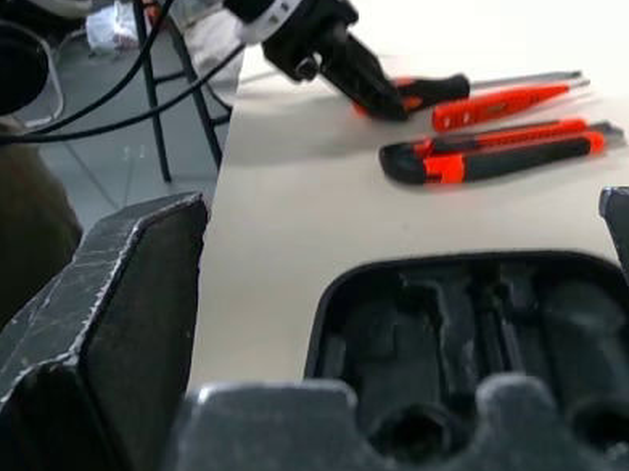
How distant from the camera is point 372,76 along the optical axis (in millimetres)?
394

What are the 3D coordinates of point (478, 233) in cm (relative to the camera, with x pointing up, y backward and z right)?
(0.1, -32.0, 8.4)

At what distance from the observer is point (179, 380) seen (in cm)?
8.5

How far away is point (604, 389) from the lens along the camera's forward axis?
0.764ft

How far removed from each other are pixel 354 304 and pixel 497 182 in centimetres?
12.6

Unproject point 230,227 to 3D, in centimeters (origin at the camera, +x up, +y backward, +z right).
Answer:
(0.5, -33.9, -4.2)

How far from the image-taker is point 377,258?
0.31 m

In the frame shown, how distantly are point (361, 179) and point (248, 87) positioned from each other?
14.0cm

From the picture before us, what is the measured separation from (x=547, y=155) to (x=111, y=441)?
1.114 feet

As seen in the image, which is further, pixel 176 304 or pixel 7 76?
pixel 7 76

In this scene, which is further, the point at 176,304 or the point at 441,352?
the point at 441,352

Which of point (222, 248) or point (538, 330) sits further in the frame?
point (222, 248)

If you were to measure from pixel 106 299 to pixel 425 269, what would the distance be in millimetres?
231

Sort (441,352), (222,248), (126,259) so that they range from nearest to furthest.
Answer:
(126,259)
(441,352)
(222,248)

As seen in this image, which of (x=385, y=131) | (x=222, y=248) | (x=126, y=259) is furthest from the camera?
(x=385, y=131)

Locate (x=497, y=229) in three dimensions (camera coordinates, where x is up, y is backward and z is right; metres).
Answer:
(0.004, -0.321, 0.094)

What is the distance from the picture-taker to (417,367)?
256mm

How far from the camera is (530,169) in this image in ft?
1.19

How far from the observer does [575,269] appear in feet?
0.90

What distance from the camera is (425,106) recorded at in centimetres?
41.6

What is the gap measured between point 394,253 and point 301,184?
0.08 metres

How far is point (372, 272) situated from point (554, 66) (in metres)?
0.27

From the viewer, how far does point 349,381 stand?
0.26 meters
